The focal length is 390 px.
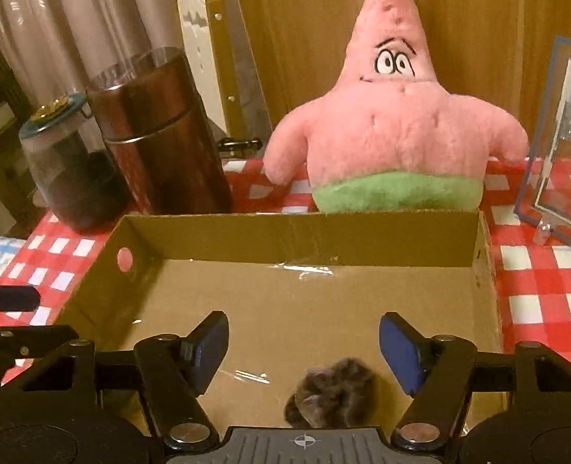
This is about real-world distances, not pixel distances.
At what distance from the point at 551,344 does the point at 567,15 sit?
31.5 cm

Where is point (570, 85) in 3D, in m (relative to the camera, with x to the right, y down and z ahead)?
(0.233, -0.120, 0.242)

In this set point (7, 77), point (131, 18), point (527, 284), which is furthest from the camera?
point (7, 77)

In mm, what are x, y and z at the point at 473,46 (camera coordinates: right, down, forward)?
(190, -189, 334)

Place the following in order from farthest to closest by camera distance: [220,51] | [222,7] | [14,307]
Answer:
[220,51] → [222,7] → [14,307]

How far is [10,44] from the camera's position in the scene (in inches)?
58.26

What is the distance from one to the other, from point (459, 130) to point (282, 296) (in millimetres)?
203

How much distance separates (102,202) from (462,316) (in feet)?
1.380

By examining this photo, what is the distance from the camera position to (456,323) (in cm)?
27.5

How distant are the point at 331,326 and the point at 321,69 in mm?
273

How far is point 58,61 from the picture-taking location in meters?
1.457

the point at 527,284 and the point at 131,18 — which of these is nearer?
the point at 527,284

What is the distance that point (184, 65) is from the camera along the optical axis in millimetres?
336

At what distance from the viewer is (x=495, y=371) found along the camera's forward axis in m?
0.078

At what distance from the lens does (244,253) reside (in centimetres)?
36.4

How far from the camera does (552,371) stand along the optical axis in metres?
0.070

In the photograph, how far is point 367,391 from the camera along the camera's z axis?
0.729ft

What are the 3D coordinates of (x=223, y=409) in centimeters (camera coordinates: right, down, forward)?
(-4.8, 13.3, 26.9)

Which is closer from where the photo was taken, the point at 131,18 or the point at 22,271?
the point at 22,271

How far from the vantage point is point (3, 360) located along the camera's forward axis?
14.6cm

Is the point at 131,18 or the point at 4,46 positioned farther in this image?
the point at 4,46

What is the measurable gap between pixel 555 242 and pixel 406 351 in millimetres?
294

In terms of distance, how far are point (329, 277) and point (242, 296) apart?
0.079 meters
